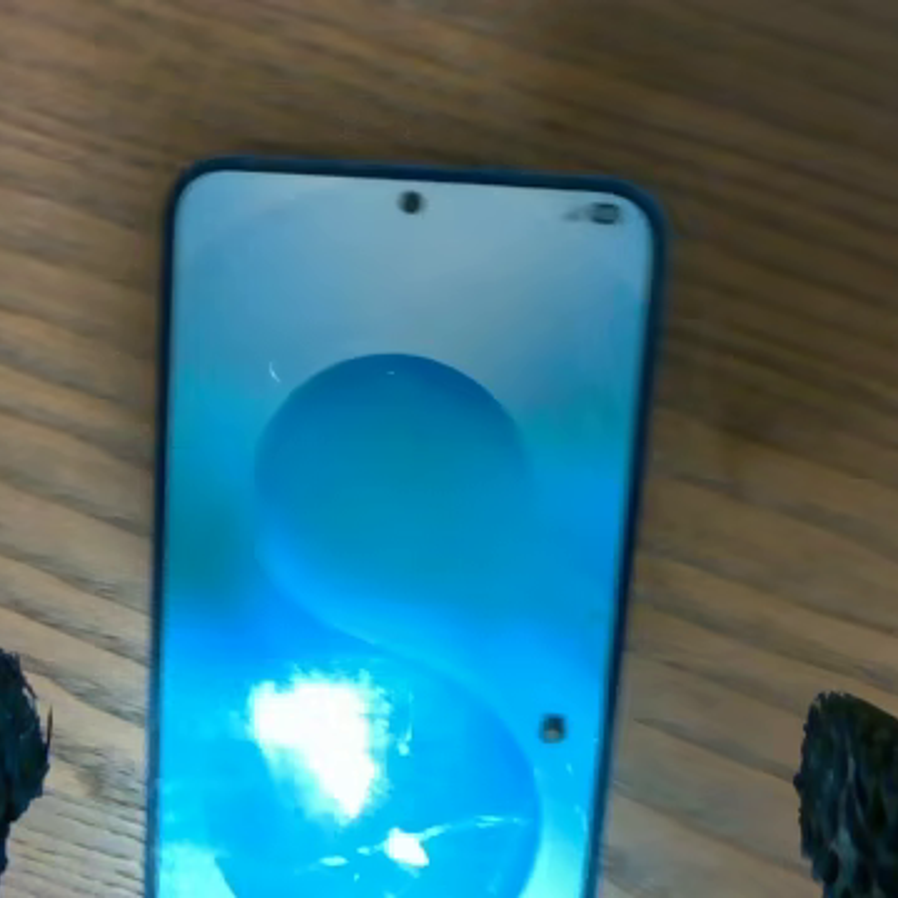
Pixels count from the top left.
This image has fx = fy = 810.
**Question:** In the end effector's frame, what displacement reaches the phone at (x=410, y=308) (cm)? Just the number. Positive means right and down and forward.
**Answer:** [0, -4, 5]

